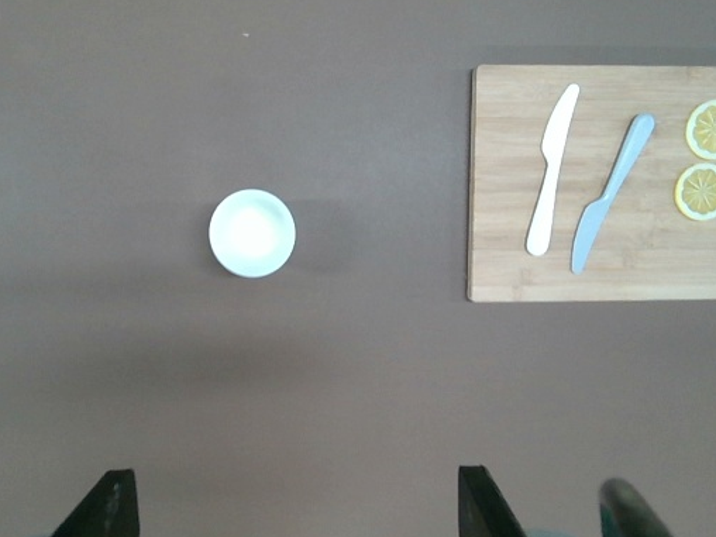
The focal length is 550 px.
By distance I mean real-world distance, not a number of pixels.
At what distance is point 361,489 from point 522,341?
0.782 ft

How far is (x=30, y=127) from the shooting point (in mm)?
529

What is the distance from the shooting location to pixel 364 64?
55.0cm

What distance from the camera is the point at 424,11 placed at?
21.61 inches

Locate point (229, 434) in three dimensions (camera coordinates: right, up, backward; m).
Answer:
(-0.139, -0.179, -0.577)

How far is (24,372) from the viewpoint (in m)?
0.553

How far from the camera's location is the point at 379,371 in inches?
22.98

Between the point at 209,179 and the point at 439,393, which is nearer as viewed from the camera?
the point at 209,179

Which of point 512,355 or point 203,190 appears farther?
point 512,355

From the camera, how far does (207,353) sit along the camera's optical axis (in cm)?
56.7

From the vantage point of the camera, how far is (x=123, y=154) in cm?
53.9

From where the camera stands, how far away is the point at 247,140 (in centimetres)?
54.9

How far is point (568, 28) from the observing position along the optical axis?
562 millimetres

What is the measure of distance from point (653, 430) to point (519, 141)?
1.165ft

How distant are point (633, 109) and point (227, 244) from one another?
424mm

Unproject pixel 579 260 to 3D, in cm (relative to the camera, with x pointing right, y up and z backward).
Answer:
(22.9, 0.9, -57.3)

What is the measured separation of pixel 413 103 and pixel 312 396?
1.059 ft

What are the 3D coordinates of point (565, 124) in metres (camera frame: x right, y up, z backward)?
(0.207, 0.144, -0.556)

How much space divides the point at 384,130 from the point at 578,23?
0.735 ft

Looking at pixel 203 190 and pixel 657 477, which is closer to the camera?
pixel 203 190

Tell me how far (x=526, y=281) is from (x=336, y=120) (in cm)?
25.6
